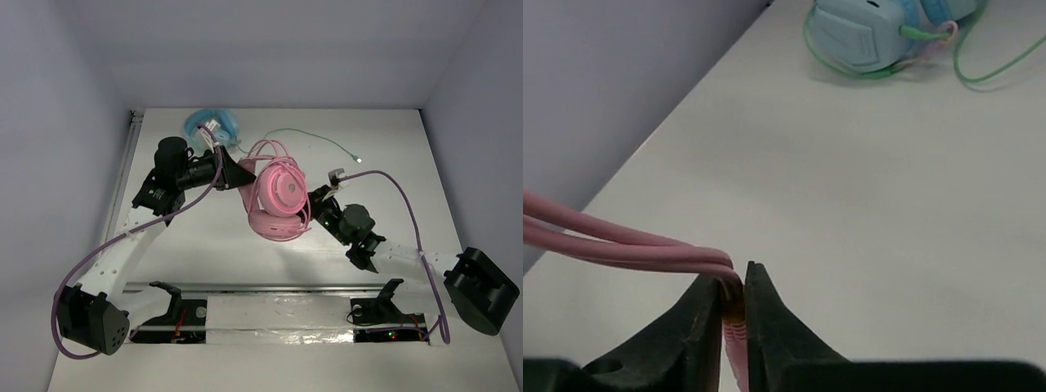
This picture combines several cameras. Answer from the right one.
What is the distance between the camera and the point at 919,341 in cm?
=> Around 31.6 cm.
How far away from the viewer does the point at 918,284 sit in cm?
=> Around 34.3 cm.
what depth is the point at 871,356 at
Use cm.
=> Around 32.5 cm.
Which of the point at 976,270 or the point at 622,116 is the shorter distance from the camera?
=> The point at 976,270.
How far does the point at 880,155 lie from the point of view of this shot in cm?
=> Around 44.3 cm.
What's the distance from my viewpoint to the point at 772,348 in cm?
=> Around 7.8 cm.
Straight-line distance, the point at 918,284 to the point at 976,270 in cm?
=> Around 4.0 cm.
